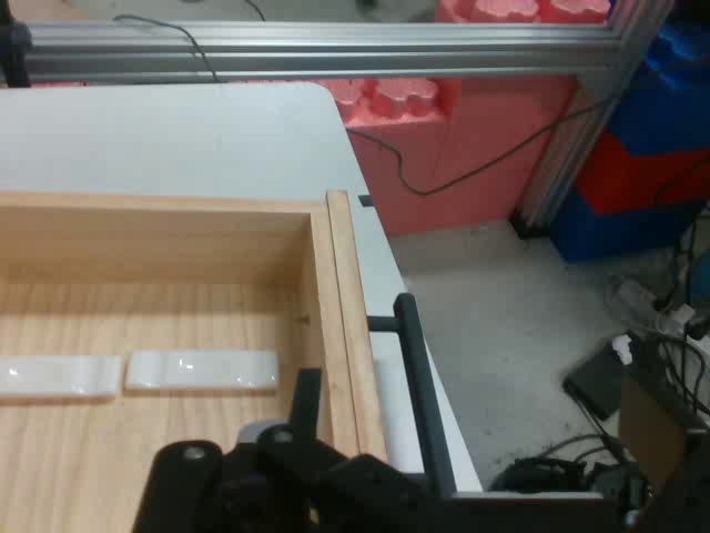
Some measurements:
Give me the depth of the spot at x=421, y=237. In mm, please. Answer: Looks like 1463 mm.
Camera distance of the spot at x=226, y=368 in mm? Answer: Roughly 522 mm.
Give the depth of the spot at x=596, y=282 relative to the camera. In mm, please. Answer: About 1441 mm from the camera.
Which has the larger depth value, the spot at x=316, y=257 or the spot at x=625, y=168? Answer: The spot at x=625, y=168 sits farther back.
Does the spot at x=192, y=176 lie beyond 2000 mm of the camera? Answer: No
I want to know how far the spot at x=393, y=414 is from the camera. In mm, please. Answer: 532 mm from the camera.
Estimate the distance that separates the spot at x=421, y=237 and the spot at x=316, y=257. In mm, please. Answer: Roughly 980 mm in a straight line.
